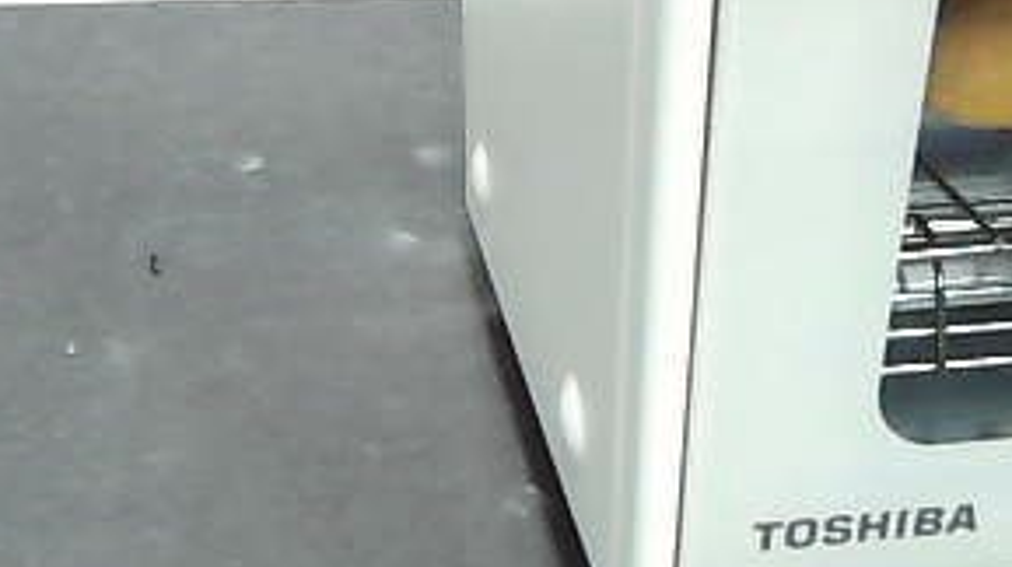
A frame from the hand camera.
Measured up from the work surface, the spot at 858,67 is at 13.7 centimeters.
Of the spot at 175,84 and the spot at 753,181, the spot at 753,181 is higher.
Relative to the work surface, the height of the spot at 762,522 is 5.7 centimeters.
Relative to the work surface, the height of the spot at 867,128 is 12.8 centimeters.
